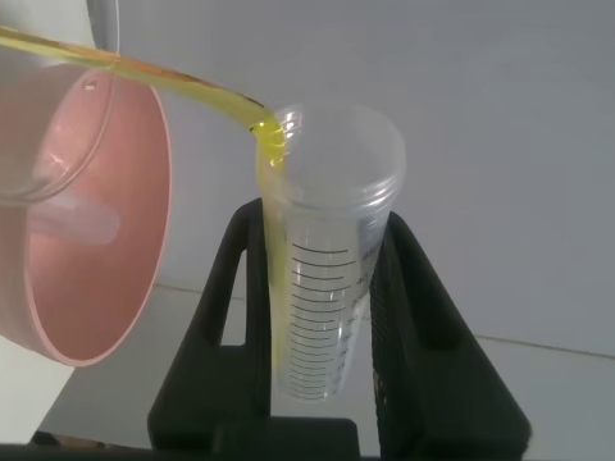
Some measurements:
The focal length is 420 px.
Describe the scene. A black gripper holds a clear, tapered container with dark graduation marks while a stream of yellow liquid runs into it. A pink, round-rimmed container and another clear vessel are at the left. The background is plain and pale grey.
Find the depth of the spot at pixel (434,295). That's 3.5 in.
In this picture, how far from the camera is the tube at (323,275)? Somewhere near 4.4 in.
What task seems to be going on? Pouring yellow liquid into a held container
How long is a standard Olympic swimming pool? 50 metres
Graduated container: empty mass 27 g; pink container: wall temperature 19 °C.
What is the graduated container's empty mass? The graduated container's empty mass is 27 g.
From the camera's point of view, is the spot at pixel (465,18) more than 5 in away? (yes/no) Yes.
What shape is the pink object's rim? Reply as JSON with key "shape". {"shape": "round"}
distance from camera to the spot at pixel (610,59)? Its depth is about 11.2 in.
